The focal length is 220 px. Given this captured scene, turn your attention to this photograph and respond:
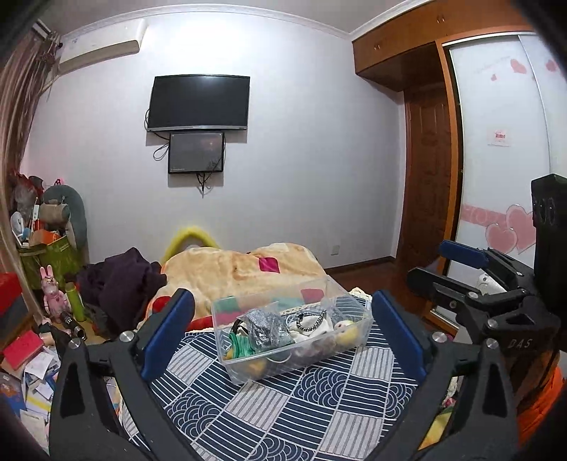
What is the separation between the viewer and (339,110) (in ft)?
5.750

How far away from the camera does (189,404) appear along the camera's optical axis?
9.01 inches

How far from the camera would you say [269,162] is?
1.640m

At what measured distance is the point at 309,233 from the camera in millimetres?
1925

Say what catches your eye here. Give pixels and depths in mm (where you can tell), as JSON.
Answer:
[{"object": "wooden wardrobe", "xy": [436, 177], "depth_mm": 1725}, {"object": "clear plastic bin", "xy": [293, 358]}, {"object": "dark purple garment", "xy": [120, 283], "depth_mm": 581}, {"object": "black-and-white braided cord", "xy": [309, 329]}, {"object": "television", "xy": [198, 103], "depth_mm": 1267}]

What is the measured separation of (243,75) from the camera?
138.1cm

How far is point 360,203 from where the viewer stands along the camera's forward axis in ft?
6.794

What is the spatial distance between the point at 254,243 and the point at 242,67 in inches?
57.31

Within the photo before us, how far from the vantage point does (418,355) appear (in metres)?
0.065

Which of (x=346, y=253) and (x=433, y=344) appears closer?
(x=433, y=344)

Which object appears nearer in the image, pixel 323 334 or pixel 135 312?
pixel 323 334

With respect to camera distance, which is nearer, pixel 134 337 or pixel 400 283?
pixel 134 337

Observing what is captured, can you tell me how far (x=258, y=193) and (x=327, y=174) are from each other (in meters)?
0.637

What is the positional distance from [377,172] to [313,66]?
1.238m

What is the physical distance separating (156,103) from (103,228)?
1.010 m

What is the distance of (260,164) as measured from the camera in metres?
1.618

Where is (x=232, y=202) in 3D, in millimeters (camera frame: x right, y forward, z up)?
(-384, 1611, 205)

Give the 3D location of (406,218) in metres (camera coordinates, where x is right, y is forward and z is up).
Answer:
(1.382, 2.176, 0.117)
